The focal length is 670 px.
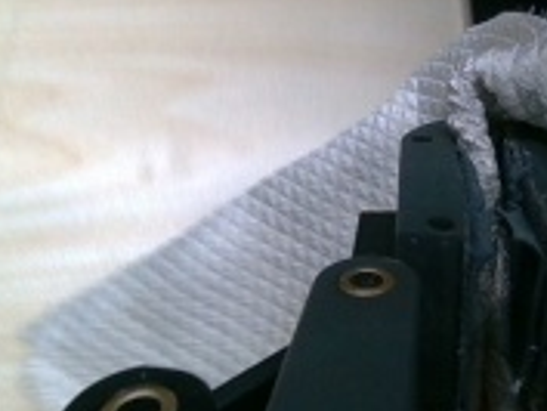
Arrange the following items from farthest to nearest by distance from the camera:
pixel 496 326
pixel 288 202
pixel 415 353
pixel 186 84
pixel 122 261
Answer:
pixel 186 84, pixel 122 261, pixel 288 202, pixel 496 326, pixel 415 353

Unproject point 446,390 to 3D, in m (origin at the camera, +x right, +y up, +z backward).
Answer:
(0.020, -0.022, -0.078)

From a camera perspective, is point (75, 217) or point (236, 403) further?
point (75, 217)

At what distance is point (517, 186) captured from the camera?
0.090 metres

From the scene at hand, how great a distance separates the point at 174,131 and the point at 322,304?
11.5cm

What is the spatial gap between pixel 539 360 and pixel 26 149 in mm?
142

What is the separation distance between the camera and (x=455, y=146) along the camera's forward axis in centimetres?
9.5

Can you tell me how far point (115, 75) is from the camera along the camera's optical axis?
0.188m

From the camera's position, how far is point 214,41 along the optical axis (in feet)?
0.617

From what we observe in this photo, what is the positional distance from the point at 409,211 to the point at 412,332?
0.021 meters

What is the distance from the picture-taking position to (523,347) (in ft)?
0.269

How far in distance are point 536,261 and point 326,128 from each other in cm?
9.7

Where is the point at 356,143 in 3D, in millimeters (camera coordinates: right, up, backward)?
(15, 11, -118)

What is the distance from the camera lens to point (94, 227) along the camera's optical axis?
0.168 m

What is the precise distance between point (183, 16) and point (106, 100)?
0.032 meters

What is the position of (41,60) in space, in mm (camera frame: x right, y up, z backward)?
(-61, 40, -195)

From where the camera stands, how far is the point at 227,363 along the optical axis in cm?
12.0

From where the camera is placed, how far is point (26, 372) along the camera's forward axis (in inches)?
5.99

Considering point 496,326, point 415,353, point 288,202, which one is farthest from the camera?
point 288,202

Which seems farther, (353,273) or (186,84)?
(186,84)

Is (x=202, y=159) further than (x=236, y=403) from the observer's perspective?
Yes

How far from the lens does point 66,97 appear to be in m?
0.187

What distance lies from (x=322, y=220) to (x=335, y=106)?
0.058m
